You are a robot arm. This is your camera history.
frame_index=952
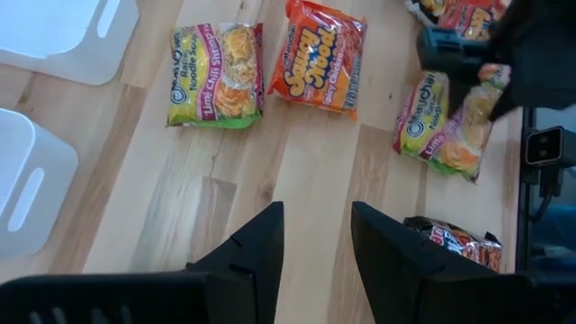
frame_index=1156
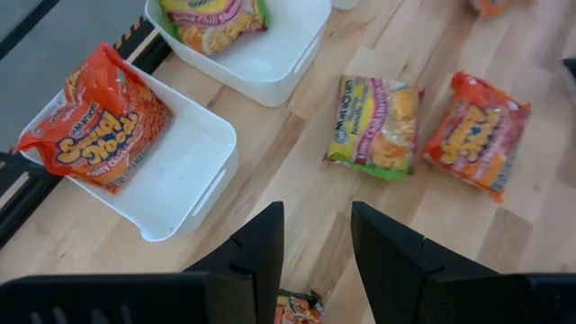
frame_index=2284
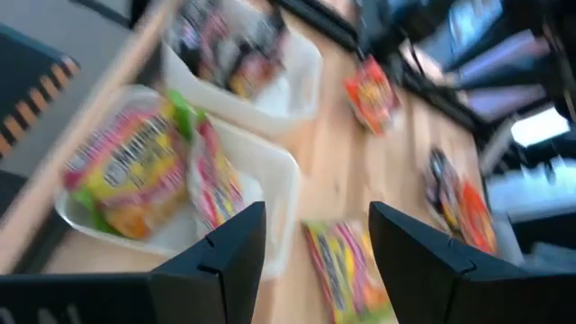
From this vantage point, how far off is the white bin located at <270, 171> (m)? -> It's about 0.368m away.
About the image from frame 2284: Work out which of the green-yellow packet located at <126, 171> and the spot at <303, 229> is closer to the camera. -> The green-yellow packet located at <126, 171> is closer to the camera.
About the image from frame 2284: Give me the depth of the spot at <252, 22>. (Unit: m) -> The spot at <252, 22> sits about 0.409m away.
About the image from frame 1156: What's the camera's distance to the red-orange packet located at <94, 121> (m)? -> About 0.302m from the camera.
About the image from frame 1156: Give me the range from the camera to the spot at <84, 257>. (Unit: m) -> It's about 0.339m away.
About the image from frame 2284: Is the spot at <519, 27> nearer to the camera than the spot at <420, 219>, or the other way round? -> The closer one is the spot at <519, 27>.
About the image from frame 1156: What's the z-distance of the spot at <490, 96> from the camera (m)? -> 0.352m from the camera.
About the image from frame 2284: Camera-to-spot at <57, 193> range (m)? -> 0.261m.
